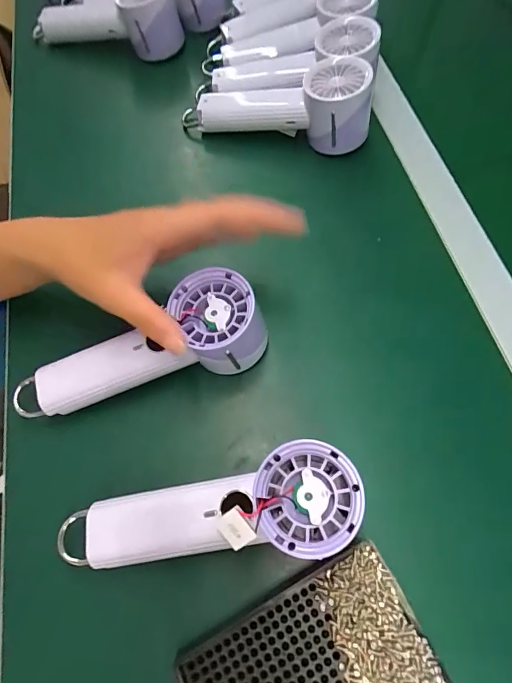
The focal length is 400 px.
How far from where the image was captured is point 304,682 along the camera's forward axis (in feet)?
0.769

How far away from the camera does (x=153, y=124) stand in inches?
17.85

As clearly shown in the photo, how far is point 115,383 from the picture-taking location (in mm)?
302

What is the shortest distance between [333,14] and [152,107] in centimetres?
21.3

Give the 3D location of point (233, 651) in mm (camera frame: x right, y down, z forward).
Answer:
(-14, 186, 243)

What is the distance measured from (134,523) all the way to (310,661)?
13.3cm

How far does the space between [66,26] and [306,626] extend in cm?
66.7

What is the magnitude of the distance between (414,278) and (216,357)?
7.61 inches

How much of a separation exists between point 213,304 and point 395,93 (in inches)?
12.18

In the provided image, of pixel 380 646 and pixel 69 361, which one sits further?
pixel 69 361

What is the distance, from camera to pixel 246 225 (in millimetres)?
276

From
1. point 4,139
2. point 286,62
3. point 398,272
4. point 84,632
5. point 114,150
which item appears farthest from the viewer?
point 4,139

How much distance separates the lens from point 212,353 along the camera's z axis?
0.911 feet

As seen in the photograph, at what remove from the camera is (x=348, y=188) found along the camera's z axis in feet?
1.335

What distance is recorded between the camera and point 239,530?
235 millimetres

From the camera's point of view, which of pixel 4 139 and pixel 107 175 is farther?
pixel 4 139

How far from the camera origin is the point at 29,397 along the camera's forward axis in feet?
0.996

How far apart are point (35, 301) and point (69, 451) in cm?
16.3

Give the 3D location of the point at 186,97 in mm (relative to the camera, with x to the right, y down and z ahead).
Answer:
(-81, -283, 468)

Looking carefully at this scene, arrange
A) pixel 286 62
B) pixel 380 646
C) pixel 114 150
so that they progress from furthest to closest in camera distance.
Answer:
pixel 114 150 > pixel 286 62 > pixel 380 646

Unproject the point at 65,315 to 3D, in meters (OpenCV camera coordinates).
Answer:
(-0.185, -0.025, 0.392)

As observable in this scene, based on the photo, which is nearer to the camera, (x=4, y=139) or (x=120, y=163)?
(x=120, y=163)

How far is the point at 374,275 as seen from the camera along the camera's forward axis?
0.380 meters
